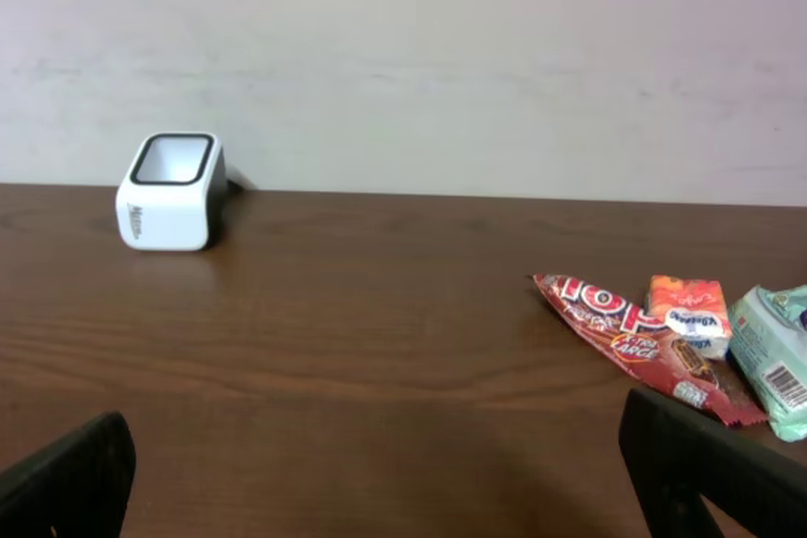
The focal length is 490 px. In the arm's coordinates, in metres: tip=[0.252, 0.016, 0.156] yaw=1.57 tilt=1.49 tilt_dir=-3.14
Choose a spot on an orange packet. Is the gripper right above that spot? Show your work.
Orange packet: pixel (686, 313)
Spot straight below the gripper: below the picture
Gap right in the picture ≈ 0.239 m
Gap up in the picture ≈ 0.230 m
Picture right, in the arm's axes = (cos(yaw), sin(yaw)) = (cos(1.57), sin(1.57)) = (0.001, 1.000)
Picture up, in the arm's axes = (-sin(yaw), cos(yaw)) = (-1.000, 0.001)
Move = gap right × picture right + gap up × picture up = 0.239 × (0.001, 1.000) + 0.230 × (-1.000, 0.001) = (-0.230, 0.239) m
New position = tip + move = (0.252, 0.016) + (-0.230, 0.239) = (0.022, 0.255) m
Length of the move = √((-0.230)² + 0.239²) = 0.332 m
Lined up (within 0.02 m)? 0.332 ≥ 0.02, so no
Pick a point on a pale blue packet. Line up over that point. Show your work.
Pale blue packet: pixel (791, 366)
Spot straight below the gripper: below the picture
Gap right in the picture ≈ 0.267 m
Gap up in the picture ≈ 0.167 m
Picture right, in the arm's axes = (cos(yaw), sin(yaw)) = (cos(1.57), sin(1.57)) = (0.001, 1.000)
Picture up, in the arm's axes = (-sin(yaw), cos(yaw)) = (-1.000, 0.001)
Move = gap right × picture right + gap up × picture up = 0.267 × (0.001, 1.000) + 0.167 × (-1.000, 0.001) = (-0.167, 0.267) m
New position = tip + move = (0.252, 0.016) + (-0.167, 0.267) = (0.085, 0.283) m
Length of the move = √((-0.167)² + 0.267²) = 0.315 m
Lined up already (within 0.02 m)? 0.315 ≥ 0.02, so no
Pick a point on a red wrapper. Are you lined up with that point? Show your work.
Red wrapper: pixel (631, 342)
Spot straight below the gripper: below the picture
Gap right in the picture ≈ 0.193 m
Gap up in the picture ≈ 0.211 m
Picture right, in the arm's axes = (cos(yaw), sin(yaw)) = (cos(1.57), sin(1.57)) = (0.001, 1.000)
Picture up, in the arm's axes = (-sin(yaw), cos(yaw)) = (-1.000, 0.001)
Move = gap right × picture right + gap up × picture up = 0.193 × (0.001, 1.000) + 0.211 × (-1.000, 0.001) = (-0.211, 0.193) m
New position = tip + move = (0.252, 0.016) + (-0.211, 0.193) = (0.041, 0.209) m
Length of the move = √((-0.211)² + 0.193²) = 0.286 m
Lined up (within 0.02 m)? 0.286 ≥ 0.02, so no
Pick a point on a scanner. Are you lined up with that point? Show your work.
Scanner: pixel (169, 190)
Spot straight below the gripper: below the picture
Gap right in the picture ≈ -0.187 m
Gap up in the picture ≈ 0.372 m
Picture right, in the arm's axes = (cos(yaw), sin(yaw)) = (cos(1.57), sin(1.57)) = (0.001, 1.000)
Picture up, in the arm's axes = (-sin(yaw), cos(yaw)) = (-1.000, 0.001)
Move = gap right × picture right + gap up × picture up = -0.187 × (0.001, 1.000) + 0.372 × (-1.000, 0.001) = (-0.372, -0.187) m
New position = tip + move = (0.252, 0.016) + (-0.372, -0.187) = (-0.120, -0.171) m
Length of the move = √((-0.372)² + (-0.187)²) = 0.416 m
Lined up (within 0.02 m)? 0.416 ≥ 0.02, so no
